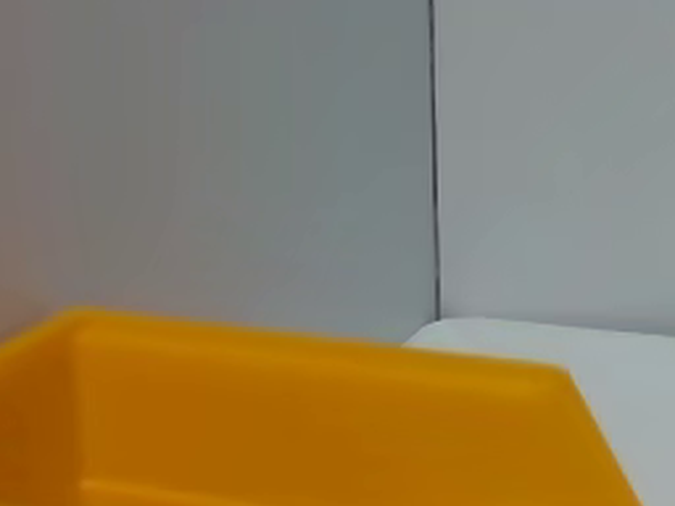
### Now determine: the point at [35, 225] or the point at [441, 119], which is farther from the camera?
point at [441, 119]

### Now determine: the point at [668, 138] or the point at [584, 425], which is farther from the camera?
point at [668, 138]

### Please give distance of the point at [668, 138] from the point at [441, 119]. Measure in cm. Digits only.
12.7

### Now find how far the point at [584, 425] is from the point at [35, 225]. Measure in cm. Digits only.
20.0

